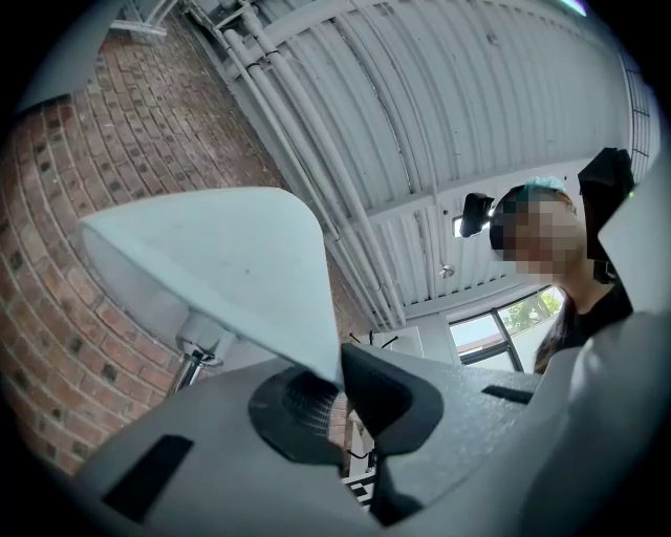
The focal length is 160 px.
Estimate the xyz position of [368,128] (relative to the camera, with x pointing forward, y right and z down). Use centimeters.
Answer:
(113.1, 27.6, -122.3)

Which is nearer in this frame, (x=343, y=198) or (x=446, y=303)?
(x=343, y=198)

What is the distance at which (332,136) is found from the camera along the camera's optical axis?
3.931 feet

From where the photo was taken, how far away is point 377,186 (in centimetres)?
146.6

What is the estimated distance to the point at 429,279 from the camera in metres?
2.19

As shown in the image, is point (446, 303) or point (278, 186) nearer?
point (278, 186)

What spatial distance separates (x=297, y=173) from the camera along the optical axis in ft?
3.90

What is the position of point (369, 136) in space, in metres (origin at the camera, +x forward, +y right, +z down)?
(1.178, 0.289, -1.163)

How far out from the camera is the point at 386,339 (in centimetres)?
124.7

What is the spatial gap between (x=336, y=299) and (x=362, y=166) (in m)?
1.27

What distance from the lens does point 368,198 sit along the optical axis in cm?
155.9

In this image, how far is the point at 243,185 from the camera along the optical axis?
2.386 ft

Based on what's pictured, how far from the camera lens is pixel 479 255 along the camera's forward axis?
5.973 feet

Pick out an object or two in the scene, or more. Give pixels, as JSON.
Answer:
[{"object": "shade", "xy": [220, 262]}, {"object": "person", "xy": [587, 283]}]

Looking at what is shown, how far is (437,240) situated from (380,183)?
1.01 metres

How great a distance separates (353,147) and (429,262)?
167.9cm

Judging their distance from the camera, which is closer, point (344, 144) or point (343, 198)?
point (344, 144)

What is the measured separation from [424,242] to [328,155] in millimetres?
1479
